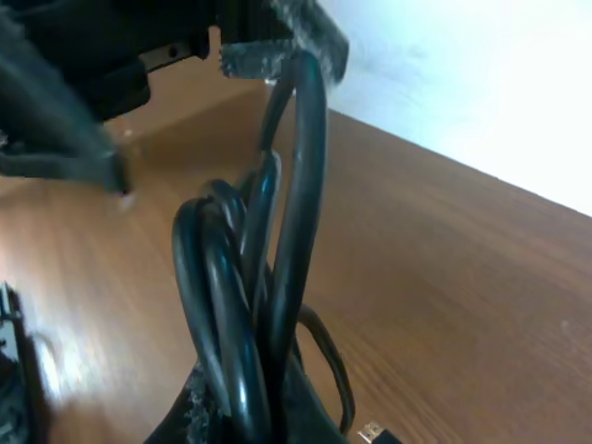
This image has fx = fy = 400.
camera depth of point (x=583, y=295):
508 millimeters
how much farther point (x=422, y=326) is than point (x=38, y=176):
369 millimeters
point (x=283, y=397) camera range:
66 millimeters
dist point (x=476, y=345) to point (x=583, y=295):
154 millimeters
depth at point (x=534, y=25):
551 millimeters
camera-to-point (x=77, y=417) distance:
440 millimeters
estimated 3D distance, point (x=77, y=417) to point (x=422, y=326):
420 millimeters
